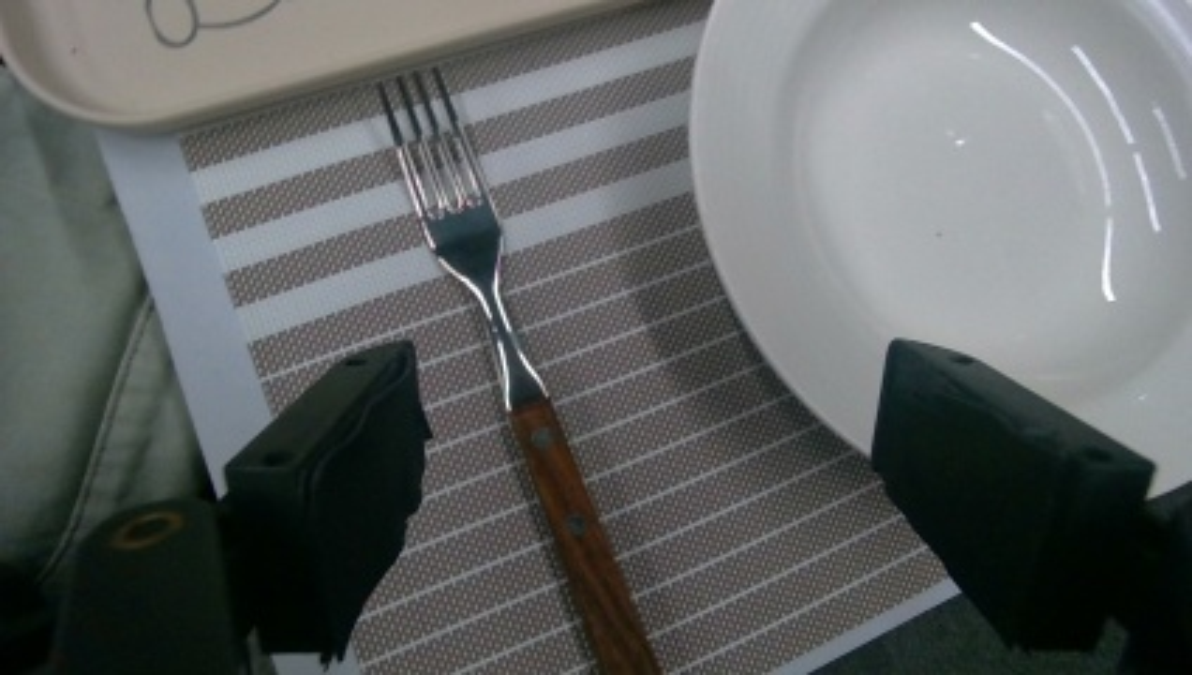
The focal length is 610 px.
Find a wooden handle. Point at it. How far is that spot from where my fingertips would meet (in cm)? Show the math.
Where the fingertips would meet: pixel (643, 372), depth ≈ 11.2 cm
Wooden handle: pixel (603, 597), depth ≈ 18.6 cm
Ahead = object depth − fingertip depth = 18.6 − 11.2 = 7.4 cm
Right of the fingertips ≈ -0.6 cm
Down from the fingertips ≈ 7.3 cm
Distance = √(ahead² + right² + down²) = √(7.4² + (-0.6)² + 7.3²) = 10.4 cm
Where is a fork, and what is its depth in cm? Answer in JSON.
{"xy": [431, 147], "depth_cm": 19.8}
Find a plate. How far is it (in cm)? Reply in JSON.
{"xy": [940, 144], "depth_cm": 21.4}
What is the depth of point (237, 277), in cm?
18.6
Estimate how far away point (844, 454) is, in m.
0.20
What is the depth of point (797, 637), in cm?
19.8
